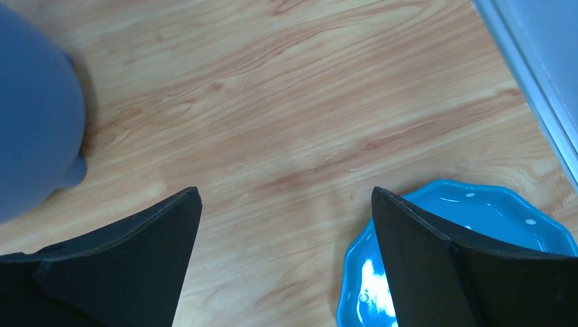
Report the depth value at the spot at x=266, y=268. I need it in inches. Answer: 10.4 in
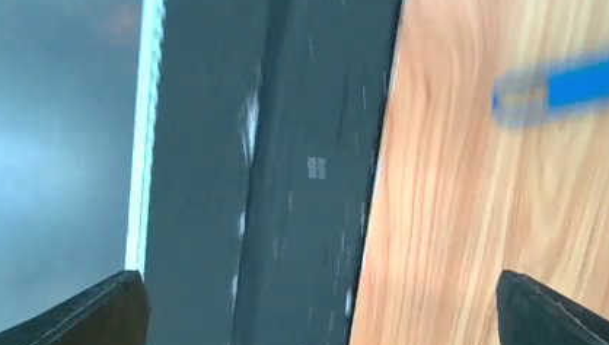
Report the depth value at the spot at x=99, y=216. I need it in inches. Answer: 13.8 in
